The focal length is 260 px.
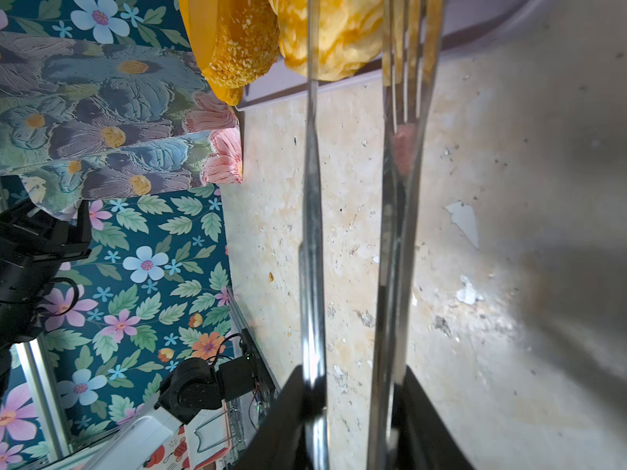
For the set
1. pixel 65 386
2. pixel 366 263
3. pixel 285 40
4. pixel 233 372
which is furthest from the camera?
pixel 65 386

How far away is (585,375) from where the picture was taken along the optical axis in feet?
0.245

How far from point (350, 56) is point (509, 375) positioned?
13.7 cm

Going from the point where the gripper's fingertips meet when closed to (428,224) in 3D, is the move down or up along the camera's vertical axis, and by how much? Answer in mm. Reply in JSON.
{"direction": "up", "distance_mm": 54}

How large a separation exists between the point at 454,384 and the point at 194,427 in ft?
3.187

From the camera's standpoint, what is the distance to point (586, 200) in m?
0.068

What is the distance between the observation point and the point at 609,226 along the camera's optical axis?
0.064 meters

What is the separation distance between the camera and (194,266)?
2.534 ft

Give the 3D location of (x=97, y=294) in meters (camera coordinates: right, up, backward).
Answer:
(-0.502, -0.130, -0.693)

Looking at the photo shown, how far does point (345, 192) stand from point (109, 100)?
13.84 inches

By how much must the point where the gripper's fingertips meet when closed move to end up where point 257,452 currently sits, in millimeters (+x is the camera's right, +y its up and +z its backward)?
(-29, 5, 34)

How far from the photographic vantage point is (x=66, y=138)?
32.9cm

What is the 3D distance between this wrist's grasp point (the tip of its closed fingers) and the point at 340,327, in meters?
0.126

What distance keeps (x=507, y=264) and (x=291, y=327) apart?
0.900 feet

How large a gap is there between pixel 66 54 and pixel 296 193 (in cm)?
39.9

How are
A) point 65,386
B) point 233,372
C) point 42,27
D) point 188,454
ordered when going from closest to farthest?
1. point 233,372
2. point 42,27
3. point 65,386
4. point 188,454

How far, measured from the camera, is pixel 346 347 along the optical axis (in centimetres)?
21.3

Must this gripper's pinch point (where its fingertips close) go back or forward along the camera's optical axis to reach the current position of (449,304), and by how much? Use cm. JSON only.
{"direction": "forward", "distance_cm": 2.4}

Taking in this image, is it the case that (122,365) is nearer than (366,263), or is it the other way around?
(366,263)

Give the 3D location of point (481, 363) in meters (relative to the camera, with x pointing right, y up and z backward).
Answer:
(0.073, -0.052, -0.107)

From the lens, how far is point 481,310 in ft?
0.340

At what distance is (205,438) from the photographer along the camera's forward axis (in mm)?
881

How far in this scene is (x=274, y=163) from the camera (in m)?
0.300

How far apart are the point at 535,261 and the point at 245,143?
380mm

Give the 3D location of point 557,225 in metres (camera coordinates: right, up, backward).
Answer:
(0.079, 0.003, -0.076)

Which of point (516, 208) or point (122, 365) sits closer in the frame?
point (516, 208)
